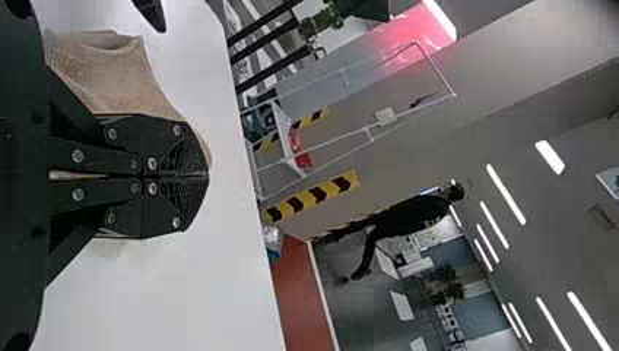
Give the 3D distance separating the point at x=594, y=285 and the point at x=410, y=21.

4.13 metres

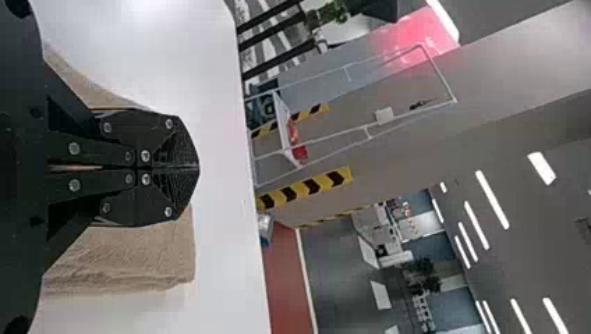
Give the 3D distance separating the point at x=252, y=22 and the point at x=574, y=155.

3.12 metres

